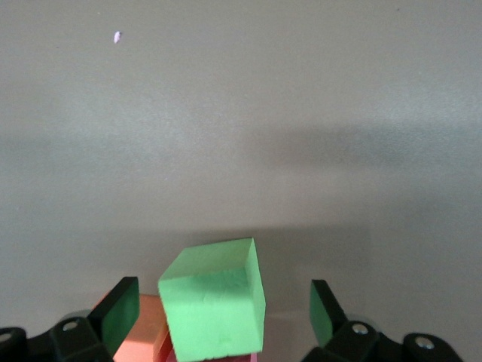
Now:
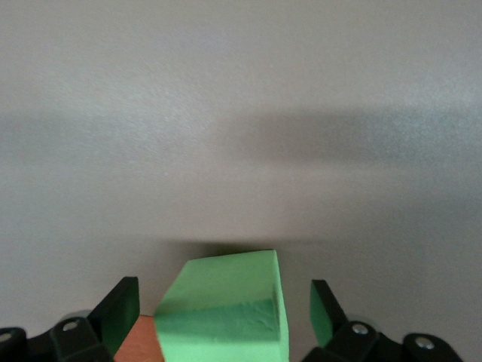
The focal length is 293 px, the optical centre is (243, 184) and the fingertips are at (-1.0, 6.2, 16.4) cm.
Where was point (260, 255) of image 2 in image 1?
[241, 242]
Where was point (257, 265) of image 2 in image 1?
[238, 249]
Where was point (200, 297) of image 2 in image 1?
[193, 270]
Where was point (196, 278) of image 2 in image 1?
[190, 259]
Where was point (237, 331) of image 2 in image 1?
[220, 293]
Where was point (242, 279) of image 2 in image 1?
[226, 257]
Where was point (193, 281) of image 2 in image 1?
[188, 262]
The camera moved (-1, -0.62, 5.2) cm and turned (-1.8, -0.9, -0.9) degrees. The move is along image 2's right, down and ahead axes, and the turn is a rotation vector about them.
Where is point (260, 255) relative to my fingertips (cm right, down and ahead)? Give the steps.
Same point in image 1: (241, 242)
Lens distortion: small
With the camera's turn undone = (241, 242) rotated by (1.8, 0.9, 0.9) degrees = (245, 232)
Parallax in y = 232 - 255 = -23 px
Pixels from centre = 232 - 184 = 48 px
Depth = (focal length · move down - pixels from centre · move ahead) / parallax = (293 · (-0.62) - 48 · 5.2) / (-23) = (-181.66 - 249.6) / (-23) = -431.26 / (-23) = 18.8 cm
Right of the camera = (x - centre x) · depth / focal length = (260 - 243) · 18.8 / 293 = 1.1 cm
Down from the camera = (y - centre y) · depth / focal length = (255 - 184) · 18.8 / 293 = 4.6 cm
From the fingertips = (right, down, depth) - fingertips = (1.1, 4.6, 18.8) - (-1.0, 6.2, 16.4) = (2.1, -1.6, 2.4) cm
Between the fingers? no
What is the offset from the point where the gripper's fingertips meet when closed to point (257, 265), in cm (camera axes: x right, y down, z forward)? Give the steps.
Same point in image 1: (238, 249)
Lens distortion: small
With the camera's turn undone = (238, 249) rotated by (1.8, 0.9, 0.9) degrees = (242, 239)
Parallax in y = 239 - 265 = -26 px
Pixels from centre = 239 - 184 = 55 px
Depth = (focal length · move down - pixels from centre · move ahead) / parallax = (293 · (-0.62) - 55 · 5.2) / (-26) = (-181.66 - 286) / (-26) = -467.66 / (-26) = 18.0 cm
Right of the camera = (x - centre x) · depth / focal length = (257 - 243) · 18.0 / 293 = 0.9 cm
Down from the camera = (y - centre y) · depth / focal length = (265 - 184) · 18.0 / 293 = 5.0 cm
From the fingertips = (right, down, depth) - fingertips = (0.9, 5.0, 18.0) - (-1.0, 6.2, 16.4) = (1.9, -1.2, 1.6) cm
Between the fingers? no
